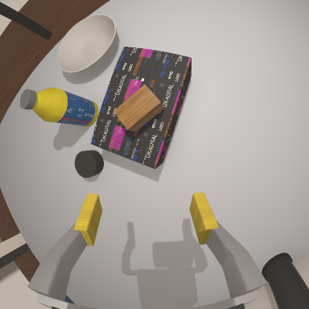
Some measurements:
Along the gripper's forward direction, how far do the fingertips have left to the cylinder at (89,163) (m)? About 0.177 m.
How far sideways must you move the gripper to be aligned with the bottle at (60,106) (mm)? 134 mm to the left.
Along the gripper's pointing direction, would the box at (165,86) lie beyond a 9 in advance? No.
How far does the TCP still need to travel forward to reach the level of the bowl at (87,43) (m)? About 0.330 m.
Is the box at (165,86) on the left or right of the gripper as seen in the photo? Right.
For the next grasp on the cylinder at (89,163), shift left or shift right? Left.
